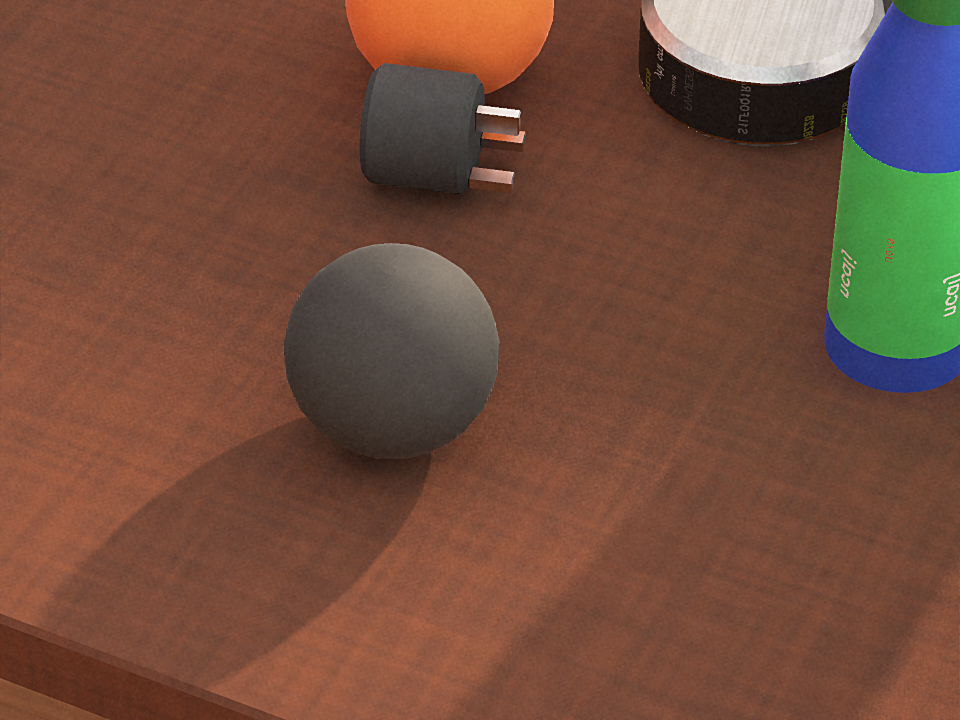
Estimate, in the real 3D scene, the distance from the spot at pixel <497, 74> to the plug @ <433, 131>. 4.9 cm
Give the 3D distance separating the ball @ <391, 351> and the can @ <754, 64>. 20.7 cm
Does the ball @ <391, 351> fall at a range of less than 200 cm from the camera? Yep
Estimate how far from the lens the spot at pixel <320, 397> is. 100.5 cm
